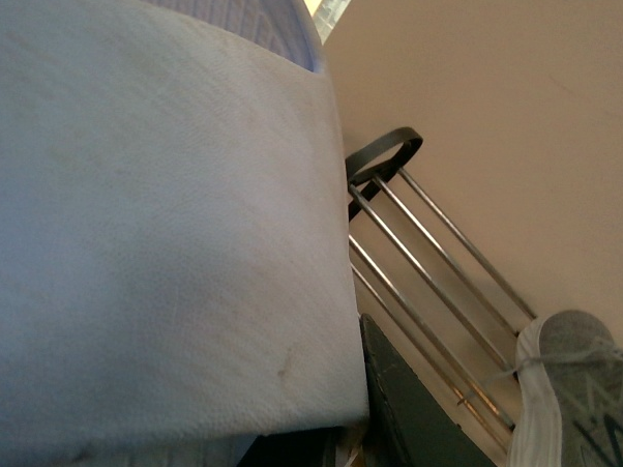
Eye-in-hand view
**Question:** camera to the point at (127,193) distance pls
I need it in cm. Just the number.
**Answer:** 6.1

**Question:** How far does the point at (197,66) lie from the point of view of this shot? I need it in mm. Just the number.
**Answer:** 69

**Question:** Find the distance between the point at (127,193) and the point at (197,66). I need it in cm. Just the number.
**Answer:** 2.5

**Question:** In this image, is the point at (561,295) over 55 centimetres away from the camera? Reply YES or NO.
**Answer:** NO

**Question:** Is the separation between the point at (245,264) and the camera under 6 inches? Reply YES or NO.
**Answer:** YES

